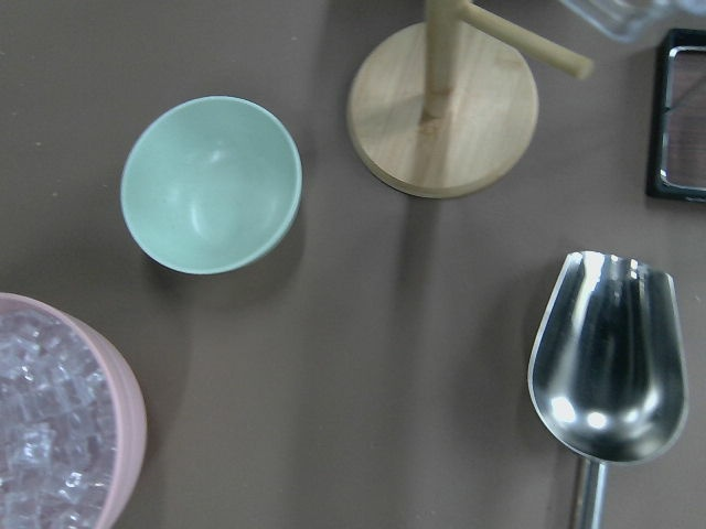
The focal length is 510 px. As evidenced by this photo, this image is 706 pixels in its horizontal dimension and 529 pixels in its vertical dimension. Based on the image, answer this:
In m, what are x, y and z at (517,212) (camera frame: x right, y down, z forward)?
(0.126, -0.039, 0.393)

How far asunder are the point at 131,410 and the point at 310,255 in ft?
0.552

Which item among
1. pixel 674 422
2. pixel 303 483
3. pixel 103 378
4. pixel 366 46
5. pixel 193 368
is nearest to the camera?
pixel 674 422

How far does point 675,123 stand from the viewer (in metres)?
0.384

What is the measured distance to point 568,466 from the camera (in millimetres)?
358

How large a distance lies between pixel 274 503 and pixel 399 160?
0.277 metres

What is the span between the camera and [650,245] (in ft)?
1.236

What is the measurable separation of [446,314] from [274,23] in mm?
292

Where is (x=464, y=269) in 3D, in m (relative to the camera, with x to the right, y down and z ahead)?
(0.085, 0.005, 0.391)

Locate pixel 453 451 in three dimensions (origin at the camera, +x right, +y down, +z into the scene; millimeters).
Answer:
(72, 137, 370)

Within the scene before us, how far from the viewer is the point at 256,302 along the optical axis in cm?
40.7

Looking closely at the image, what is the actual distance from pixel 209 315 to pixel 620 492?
32.8 cm

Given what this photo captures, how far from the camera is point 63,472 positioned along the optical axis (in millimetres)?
352

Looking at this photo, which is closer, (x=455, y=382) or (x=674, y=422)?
(x=674, y=422)

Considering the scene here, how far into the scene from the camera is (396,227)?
1.321 feet

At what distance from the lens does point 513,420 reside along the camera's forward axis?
0.368 m

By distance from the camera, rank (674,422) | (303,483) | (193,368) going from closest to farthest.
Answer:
(674,422)
(303,483)
(193,368)

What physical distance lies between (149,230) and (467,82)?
271 millimetres

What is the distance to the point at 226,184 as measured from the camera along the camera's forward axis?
422mm

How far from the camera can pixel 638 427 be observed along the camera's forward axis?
32.7cm

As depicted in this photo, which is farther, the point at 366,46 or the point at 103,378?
the point at 366,46

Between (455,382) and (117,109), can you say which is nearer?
(455,382)

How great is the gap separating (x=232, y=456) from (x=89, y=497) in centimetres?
9.8
